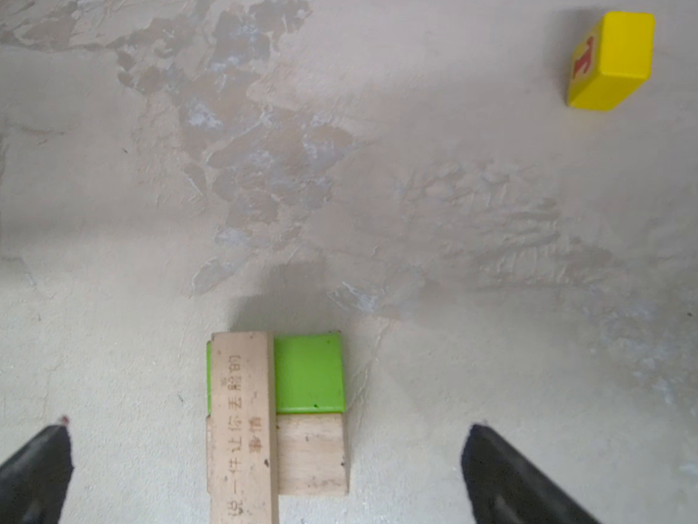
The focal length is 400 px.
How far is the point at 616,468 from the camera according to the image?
7.92 inches

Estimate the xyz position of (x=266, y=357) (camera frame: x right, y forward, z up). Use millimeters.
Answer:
(-35, 165, -36)

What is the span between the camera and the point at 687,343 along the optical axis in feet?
0.679

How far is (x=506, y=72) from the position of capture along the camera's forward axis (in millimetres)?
224

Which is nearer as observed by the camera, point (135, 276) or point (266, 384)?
point (266, 384)

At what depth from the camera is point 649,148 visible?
218mm

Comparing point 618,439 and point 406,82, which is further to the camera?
point 406,82

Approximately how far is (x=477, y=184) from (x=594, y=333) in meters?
0.079

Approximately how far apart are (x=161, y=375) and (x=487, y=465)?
169 millimetres

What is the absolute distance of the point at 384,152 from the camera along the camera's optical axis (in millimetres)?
219

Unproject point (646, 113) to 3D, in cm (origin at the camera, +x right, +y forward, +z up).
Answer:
(13.8, 22.0, 6.8)

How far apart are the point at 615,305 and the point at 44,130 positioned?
0.328 metres

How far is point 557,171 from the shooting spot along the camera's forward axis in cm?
21.7

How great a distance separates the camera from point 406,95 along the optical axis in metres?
0.223

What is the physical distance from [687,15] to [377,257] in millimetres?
186

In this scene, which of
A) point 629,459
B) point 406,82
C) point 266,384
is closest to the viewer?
point 266,384

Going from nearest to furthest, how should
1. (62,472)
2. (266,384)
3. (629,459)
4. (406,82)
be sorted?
(62,472) → (266,384) → (629,459) → (406,82)

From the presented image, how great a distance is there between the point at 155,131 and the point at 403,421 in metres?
0.201

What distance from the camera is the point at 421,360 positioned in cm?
20.6

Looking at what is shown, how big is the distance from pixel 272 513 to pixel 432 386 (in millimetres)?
89

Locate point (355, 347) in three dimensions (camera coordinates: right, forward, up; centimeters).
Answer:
(0.1, 20.7, -3.9)

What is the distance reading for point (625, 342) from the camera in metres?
0.207
